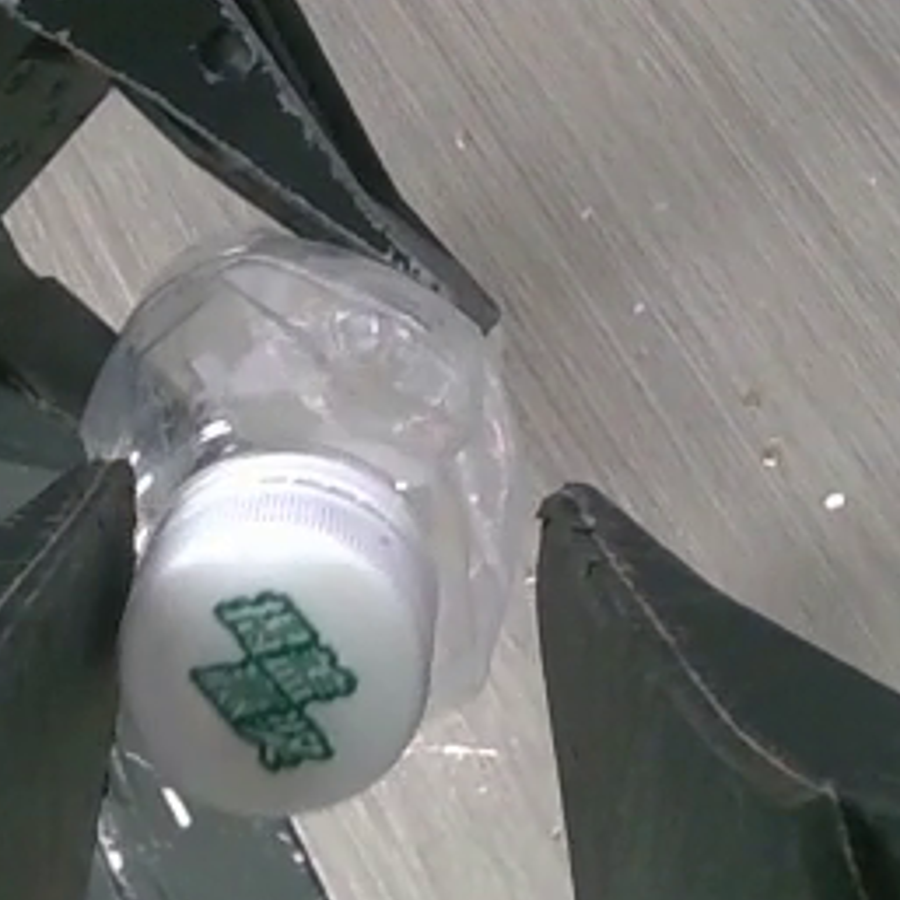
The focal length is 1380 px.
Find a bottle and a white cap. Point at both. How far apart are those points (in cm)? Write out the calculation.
Bottle: at (306, 418), depth ≈ 16.6 cm
White cap: at (274, 646), depth ≈ 12.8 cm
Difference in the image plane ≈ 1.9 cm
Depth difference = 16.6 − 12.8 = 3.8 cm
Straight-line distance = √(difference in the image plane² + depth difference²) = √(1.9² + 3.8²) = 4.2 cm
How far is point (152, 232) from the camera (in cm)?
47.0
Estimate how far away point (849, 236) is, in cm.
40.5
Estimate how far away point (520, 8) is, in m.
0.448
